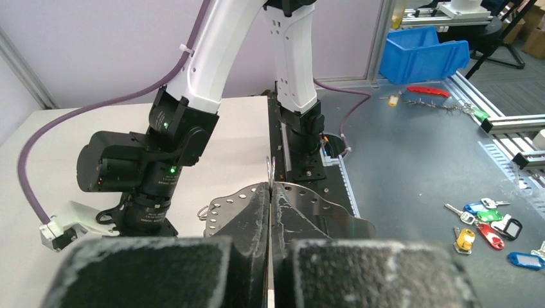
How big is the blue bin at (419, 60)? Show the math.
Actual span ~ 23.7 cm
Edges: (382, 59), (467, 48)
Span in the image = sqrt((467 - 382)**2 + (59 - 48)**2) = 86 px
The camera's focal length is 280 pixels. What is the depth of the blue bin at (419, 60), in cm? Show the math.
Distance from the camera = focal length * actual span / span in the image = 280 * 23.7 / 86 = 77.2 cm
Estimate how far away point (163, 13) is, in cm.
71.5
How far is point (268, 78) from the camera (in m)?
0.874
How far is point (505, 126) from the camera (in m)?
0.669
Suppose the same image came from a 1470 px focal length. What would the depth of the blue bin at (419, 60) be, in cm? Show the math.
Distance from the camera = focal length * actual span / span in the image = 1470 * 23.7 / 86 = 405.1 cm
